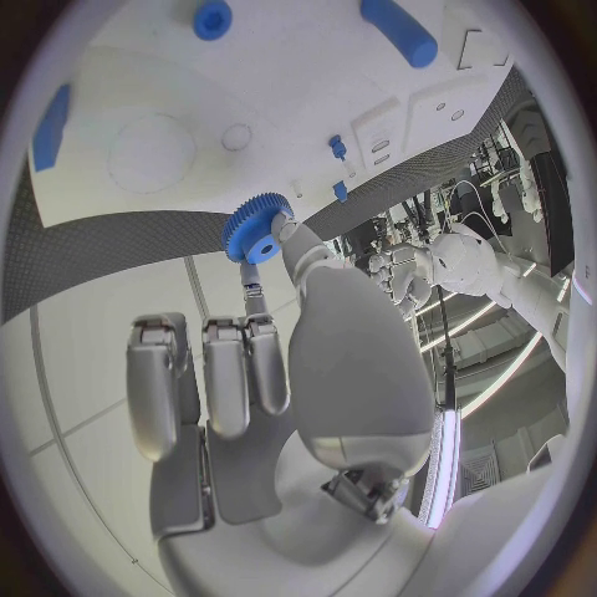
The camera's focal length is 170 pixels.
If you measured straight from the surface at 169,207 to the surface at 273,121 with a ruler, what would you get? Report lengths in centimeters. Format: JSON Answer: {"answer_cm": 11.5}
If you measured straight from the surface at 336,174 to the surface at 260,144 with a ruler, what would you get? Report lengths in centimeters. Format: JSON Answer: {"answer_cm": 13.9}
If you measured straight from the surface at 239,127 to the surface at 266,144 with a ruler, what would you get? Report lengths in centimeters. Format: JSON Answer: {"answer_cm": 3.3}
Is the surface at 266,144 set back farther from the camera than the surface at 355,141? Format: JSON Answer: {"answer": false}
Compute the depth of the surface at 239,127 in camera coordinates. Report lengths in centimeters. Format: JSON Answer: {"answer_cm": 9.5}
At what distance from the camera does the surface at 169,207 appear? Report lengths in centimeters. Format: JSON Answer: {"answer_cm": 12.8}
How far away does the surface at 273,121 sit from the point where this was shot? Report lengths in centimeters. Format: JSON Answer: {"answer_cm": 10.1}
